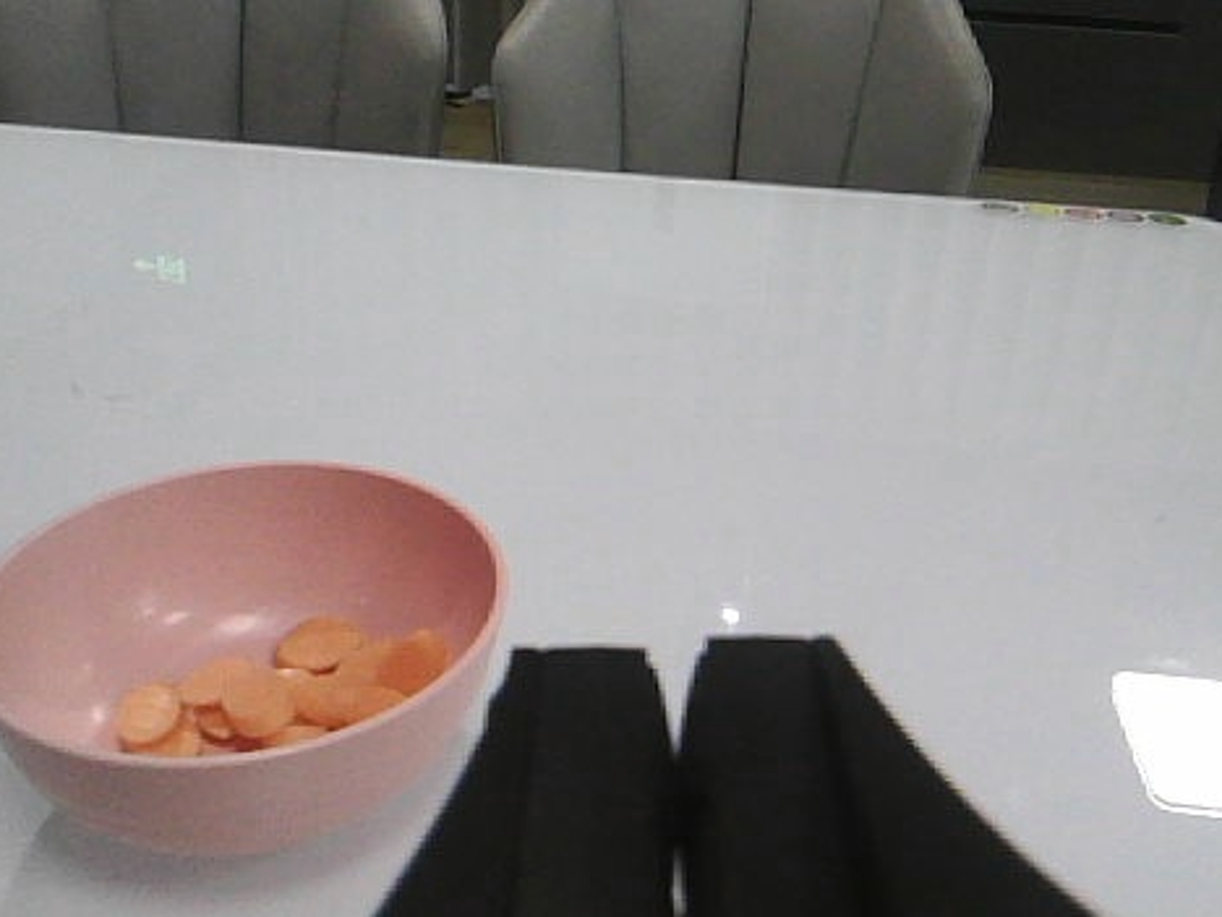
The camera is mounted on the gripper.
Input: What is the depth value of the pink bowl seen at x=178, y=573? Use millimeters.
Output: about 378 mm
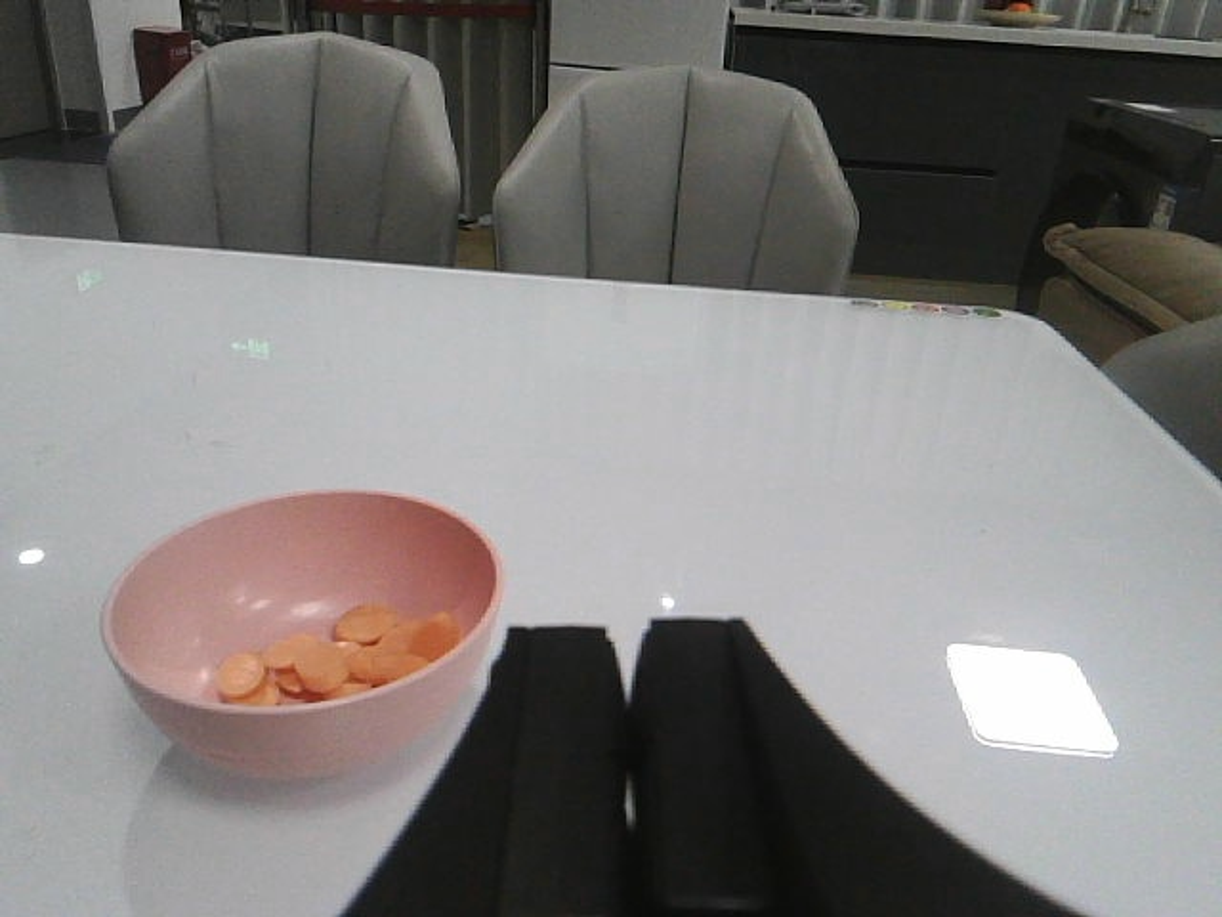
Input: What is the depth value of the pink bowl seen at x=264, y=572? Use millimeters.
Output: about 378 mm
